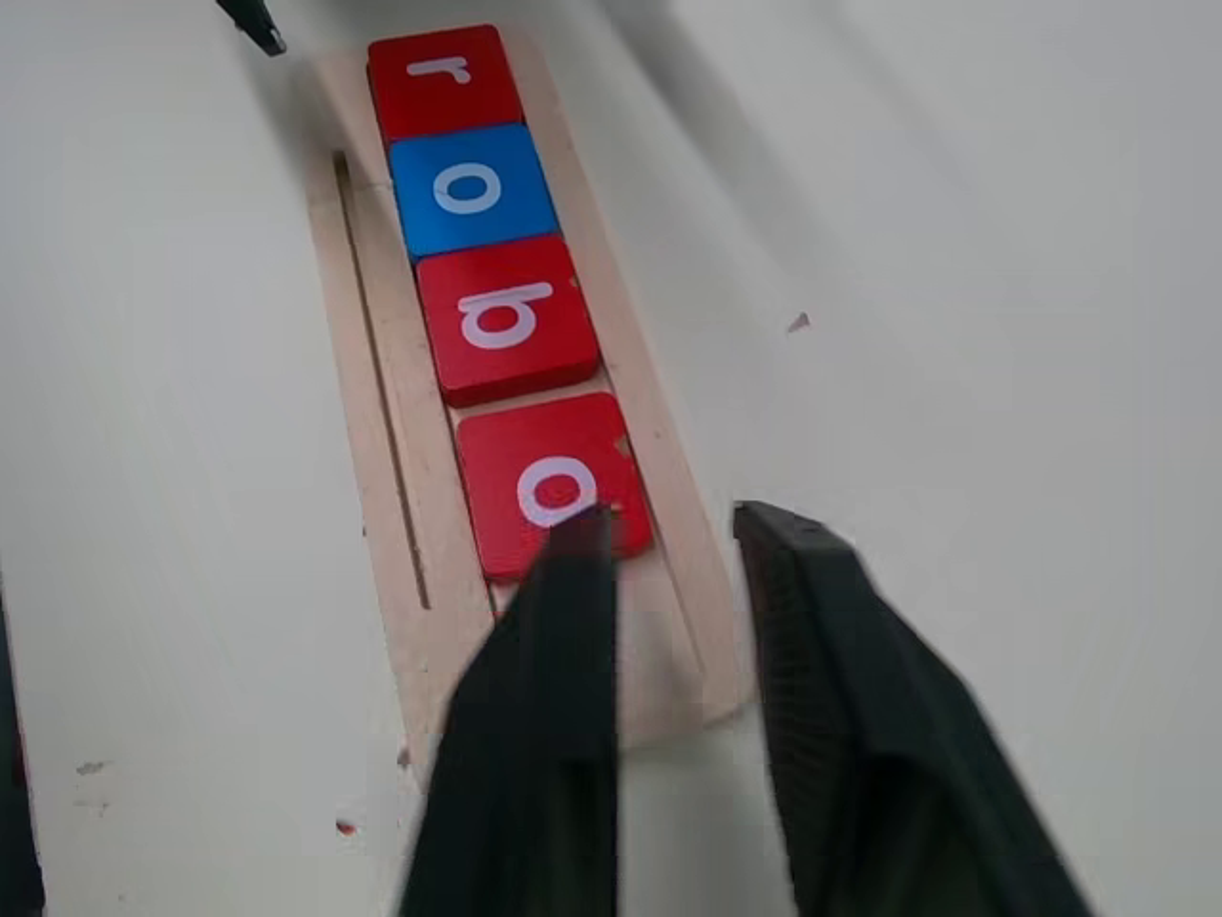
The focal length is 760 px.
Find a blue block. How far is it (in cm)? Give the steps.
Position in the image: (468, 186)
Edge pixels: (398, 201), (543, 174)
Apparent span = sqrt((543 - 398)^2 + (201 - 174)^2) = 147 px
Actual span ≈ 2.9 cm
Depth = focal length * actual span / apparent span = 760 * 2.9 / 147 = 15.0 cm
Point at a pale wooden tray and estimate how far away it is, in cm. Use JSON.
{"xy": [684, 677], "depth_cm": 12.5}
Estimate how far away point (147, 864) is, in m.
0.114
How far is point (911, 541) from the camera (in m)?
0.139
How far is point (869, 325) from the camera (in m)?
0.155
